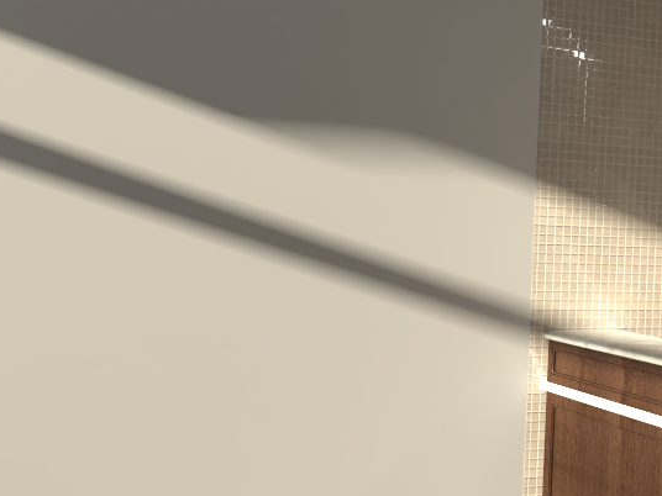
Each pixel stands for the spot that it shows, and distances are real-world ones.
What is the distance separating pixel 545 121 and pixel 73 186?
162cm

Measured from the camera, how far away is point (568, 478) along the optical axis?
3720mm

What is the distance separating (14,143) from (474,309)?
1.59 metres

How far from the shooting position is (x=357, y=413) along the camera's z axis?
3.63 metres

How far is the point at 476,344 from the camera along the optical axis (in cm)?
376

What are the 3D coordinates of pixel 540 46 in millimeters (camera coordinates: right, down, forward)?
(739, -713, 3794)

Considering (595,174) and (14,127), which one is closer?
(14,127)

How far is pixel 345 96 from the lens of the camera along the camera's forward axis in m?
3.57

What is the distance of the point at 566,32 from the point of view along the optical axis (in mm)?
3822

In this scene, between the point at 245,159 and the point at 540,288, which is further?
the point at 540,288

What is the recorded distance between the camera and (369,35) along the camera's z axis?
3587 millimetres

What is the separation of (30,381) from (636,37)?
240 centimetres

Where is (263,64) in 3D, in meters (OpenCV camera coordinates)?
(-0.21, -0.58, 3.48)

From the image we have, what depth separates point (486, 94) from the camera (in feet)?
12.2

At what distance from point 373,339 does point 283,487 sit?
559 millimetres

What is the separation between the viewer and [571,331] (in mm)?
3835

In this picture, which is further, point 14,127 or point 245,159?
point 245,159

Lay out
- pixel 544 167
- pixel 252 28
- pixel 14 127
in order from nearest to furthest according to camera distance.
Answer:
pixel 14 127, pixel 252 28, pixel 544 167

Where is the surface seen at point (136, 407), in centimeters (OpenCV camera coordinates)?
(-59, 49, 339)

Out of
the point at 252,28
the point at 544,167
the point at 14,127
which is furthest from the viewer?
the point at 544,167

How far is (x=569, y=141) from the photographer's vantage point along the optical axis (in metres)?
3.84

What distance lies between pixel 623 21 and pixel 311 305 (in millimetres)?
1552

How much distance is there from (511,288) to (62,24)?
1.71 m
